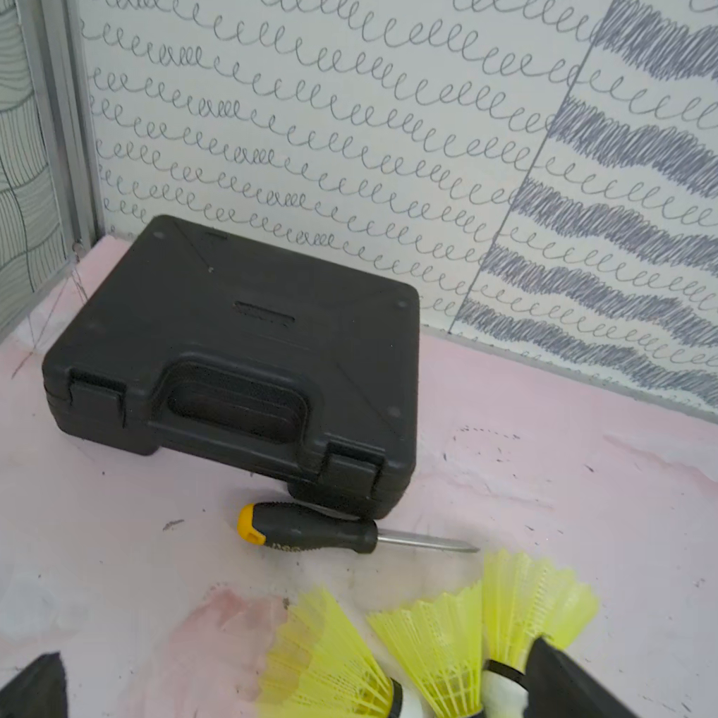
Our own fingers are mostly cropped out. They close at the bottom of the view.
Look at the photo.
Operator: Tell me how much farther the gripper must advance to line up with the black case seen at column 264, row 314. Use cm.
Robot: 26.3 cm in the pointing direction.
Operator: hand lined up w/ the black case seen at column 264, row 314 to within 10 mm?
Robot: No.
